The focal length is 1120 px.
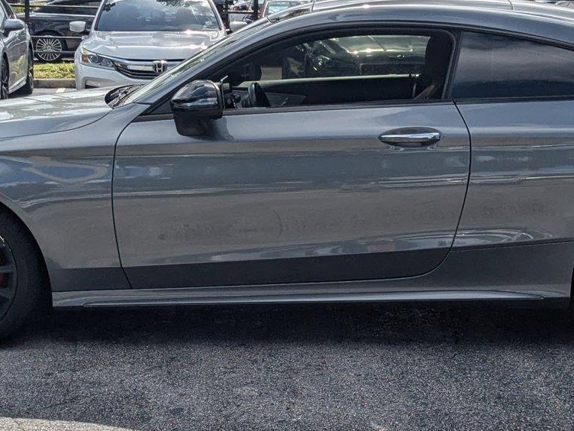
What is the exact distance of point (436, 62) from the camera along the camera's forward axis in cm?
477

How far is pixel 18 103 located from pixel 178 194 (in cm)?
125

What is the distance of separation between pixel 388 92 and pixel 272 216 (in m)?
0.76

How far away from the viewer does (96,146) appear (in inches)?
186

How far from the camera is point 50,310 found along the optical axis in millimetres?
4985

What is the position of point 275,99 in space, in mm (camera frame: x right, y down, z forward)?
(-52, -510, 4925)

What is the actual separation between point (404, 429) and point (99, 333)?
5.65 feet

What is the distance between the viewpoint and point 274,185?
464 centimetres

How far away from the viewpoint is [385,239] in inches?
183

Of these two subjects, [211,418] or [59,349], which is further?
[59,349]

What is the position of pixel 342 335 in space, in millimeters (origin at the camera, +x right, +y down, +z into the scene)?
(253, 543, 5094)

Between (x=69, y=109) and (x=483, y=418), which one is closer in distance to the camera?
(x=483, y=418)

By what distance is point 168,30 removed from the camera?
1312 centimetres

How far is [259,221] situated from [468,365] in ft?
3.48

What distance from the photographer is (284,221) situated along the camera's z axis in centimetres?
467

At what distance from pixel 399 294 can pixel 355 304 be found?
229mm

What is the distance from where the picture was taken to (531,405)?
13.8 feet

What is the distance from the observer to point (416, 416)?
13.5ft

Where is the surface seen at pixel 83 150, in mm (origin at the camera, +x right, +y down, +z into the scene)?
(-853, -275, 4724)

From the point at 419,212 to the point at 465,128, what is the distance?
40cm
